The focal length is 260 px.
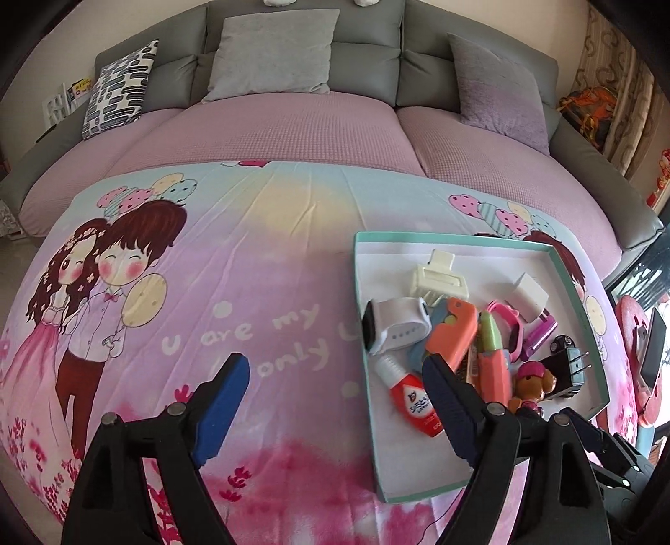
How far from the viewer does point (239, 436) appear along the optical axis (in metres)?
0.164

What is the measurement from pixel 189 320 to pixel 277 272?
98 millimetres

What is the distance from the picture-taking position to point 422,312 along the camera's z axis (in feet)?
0.536

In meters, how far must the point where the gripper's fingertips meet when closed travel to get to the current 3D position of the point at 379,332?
0.050

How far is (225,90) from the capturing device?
1.839ft

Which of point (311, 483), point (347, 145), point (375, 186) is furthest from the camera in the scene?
point (347, 145)

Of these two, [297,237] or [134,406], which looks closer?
[134,406]

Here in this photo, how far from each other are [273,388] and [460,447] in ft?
0.501

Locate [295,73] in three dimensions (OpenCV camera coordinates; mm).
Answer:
(-115, -634, 558)

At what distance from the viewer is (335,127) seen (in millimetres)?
463

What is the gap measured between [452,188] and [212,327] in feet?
1.267

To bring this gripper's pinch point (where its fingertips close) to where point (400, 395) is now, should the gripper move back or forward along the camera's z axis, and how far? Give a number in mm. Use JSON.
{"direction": "forward", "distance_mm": 44}

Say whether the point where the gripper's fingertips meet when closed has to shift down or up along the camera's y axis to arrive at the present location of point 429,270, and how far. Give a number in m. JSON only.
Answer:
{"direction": "up", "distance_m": 0.051}

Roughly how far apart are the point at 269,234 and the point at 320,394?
0.575 feet

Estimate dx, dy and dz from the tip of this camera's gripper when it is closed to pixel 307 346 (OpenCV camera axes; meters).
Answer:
(-0.021, 0.013, 0.081)

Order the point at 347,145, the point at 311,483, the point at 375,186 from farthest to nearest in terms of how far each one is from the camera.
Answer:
1. the point at 347,145
2. the point at 375,186
3. the point at 311,483

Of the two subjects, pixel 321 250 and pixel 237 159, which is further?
pixel 237 159

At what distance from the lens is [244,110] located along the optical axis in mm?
506

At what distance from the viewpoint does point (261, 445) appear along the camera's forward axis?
0.531 feet

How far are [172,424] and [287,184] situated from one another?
1.043ft

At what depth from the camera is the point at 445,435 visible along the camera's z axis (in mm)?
169

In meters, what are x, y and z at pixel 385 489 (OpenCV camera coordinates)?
(0.038, 0.149, 0.146)

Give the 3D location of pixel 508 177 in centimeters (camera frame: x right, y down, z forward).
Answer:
(37.6, -24.0, 42.4)

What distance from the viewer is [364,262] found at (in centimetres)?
25.7

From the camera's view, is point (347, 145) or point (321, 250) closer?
point (321, 250)

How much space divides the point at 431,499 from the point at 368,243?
24.2 centimetres

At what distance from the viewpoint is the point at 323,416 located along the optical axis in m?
0.179
